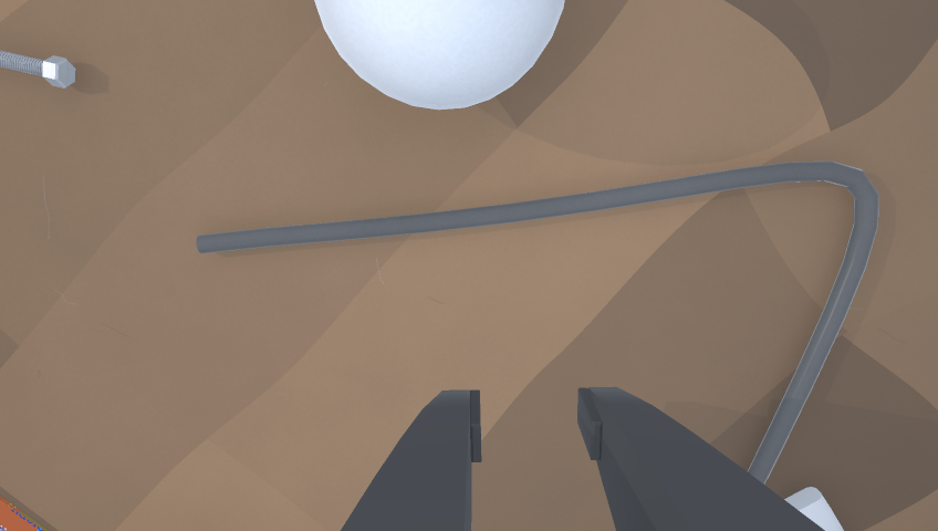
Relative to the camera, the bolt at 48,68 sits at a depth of 12.4 cm.
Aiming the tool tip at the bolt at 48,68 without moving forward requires 11.4 cm to the left and 7.1 cm up.
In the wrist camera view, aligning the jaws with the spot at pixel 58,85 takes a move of 11.4 cm to the left and 6.8 cm up.
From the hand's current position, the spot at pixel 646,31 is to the right.
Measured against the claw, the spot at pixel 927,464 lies right.
